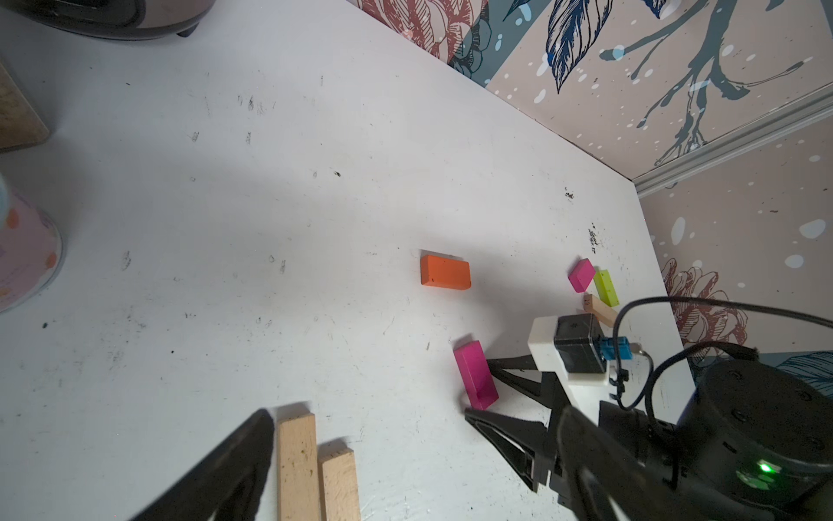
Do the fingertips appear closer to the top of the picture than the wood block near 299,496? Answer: Yes.
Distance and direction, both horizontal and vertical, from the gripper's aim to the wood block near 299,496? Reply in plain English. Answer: Translate 79 millimeters to the left and 140 millimeters down.
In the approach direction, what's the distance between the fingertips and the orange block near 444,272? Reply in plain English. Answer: Close to 217 millimeters.
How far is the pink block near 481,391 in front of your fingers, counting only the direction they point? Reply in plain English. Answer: About 149 millimeters.
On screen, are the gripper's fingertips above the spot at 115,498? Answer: Yes.
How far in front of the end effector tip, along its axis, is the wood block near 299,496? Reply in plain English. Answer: That'd be 46 millimeters.
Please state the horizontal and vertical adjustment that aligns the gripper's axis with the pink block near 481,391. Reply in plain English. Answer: To line the gripper up with the pink block near 481,391 in its own frame, it should move 70 millimeters to the right and 168 millimeters down.
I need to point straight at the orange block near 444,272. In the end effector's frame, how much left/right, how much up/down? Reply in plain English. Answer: The in-plane displacement from the gripper axis to the orange block near 444,272 amounts to 33 millimeters to the right and 73 millimeters down.
